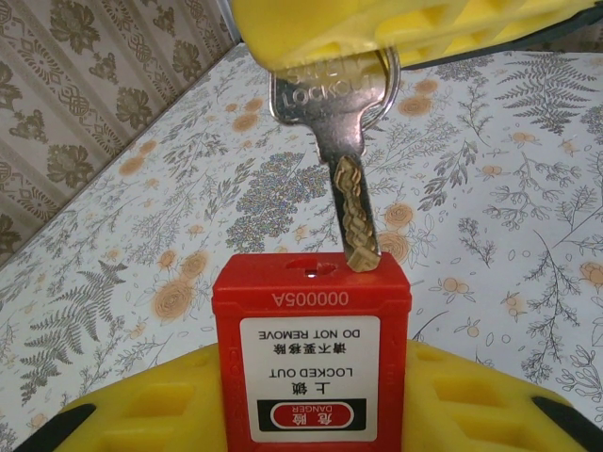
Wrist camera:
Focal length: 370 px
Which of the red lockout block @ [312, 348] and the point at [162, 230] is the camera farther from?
Looks like the point at [162, 230].
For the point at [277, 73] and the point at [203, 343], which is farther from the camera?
The point at [203, 343] is further away.
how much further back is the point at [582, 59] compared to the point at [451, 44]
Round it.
Roughly 0.36 m.
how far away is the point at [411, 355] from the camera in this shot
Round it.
Around 0.08 m.
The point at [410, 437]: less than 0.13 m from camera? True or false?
True.
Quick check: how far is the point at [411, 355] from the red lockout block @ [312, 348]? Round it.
About 0.02 m, straight-line.
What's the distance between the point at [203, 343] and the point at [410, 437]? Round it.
I get 0.30 m.
